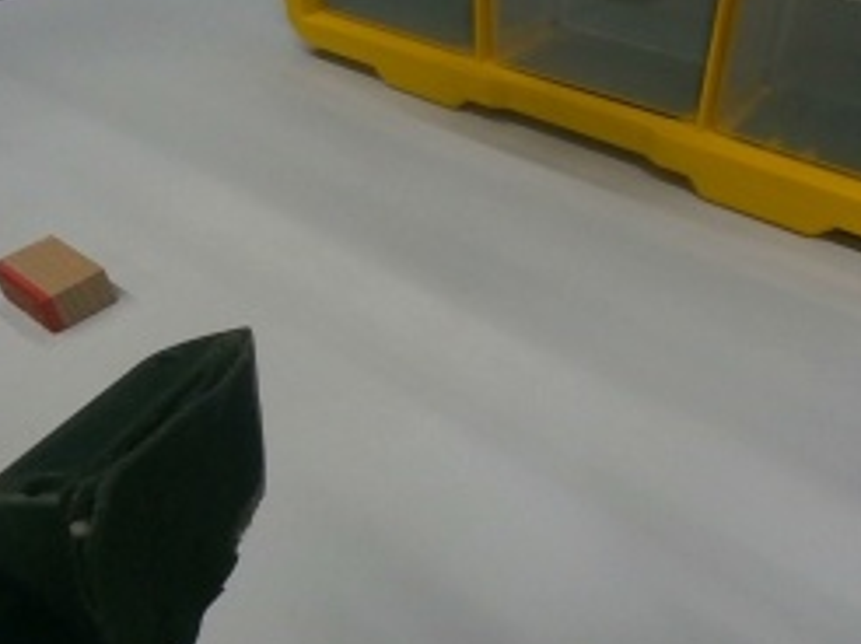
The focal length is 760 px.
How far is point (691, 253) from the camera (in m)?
0.30
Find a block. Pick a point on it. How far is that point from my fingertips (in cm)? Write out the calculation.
Where the fingertips would meet: pixel (569, 372), depth ≈ 11.2 cm
Block: pixel (54, 285), depth ≈ 26.1 cm
Forward = object depth - fingertip depth = 26.1 - 11.2 = 14.9 cm
Right of the fingertips ≈ -16.6 cm
Down from the fingertips ≈ -2.1 cm
Distance = √(forward² + right² + down²) = √(14.9² + (-16.6)² + (-2.1)²) = 22.4 cm
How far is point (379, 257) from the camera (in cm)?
30.0
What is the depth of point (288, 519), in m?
0.21
